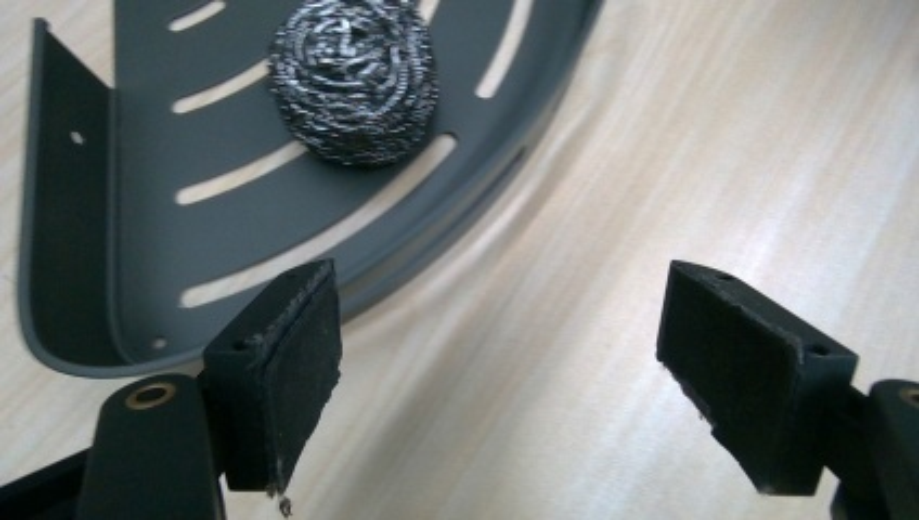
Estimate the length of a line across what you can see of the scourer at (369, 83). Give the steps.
True size ≈ 5.5 cm
Opposite edges: (272, 83), (436, 83)
Size in the image = 436 - 272 = 164 px
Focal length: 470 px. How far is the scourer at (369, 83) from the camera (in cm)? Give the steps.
Distance from the camera = focal length * true size / size in the image = 470 * 5.5 / 164 = 15.8 cm
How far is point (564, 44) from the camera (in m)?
0.20
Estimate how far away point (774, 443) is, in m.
0.07
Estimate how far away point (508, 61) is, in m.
0.20
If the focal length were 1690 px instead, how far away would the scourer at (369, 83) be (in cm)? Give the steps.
Distance from the camera = focal length * true size / size in the image = 1690 * 5.5 / 164 = 56.7 cm
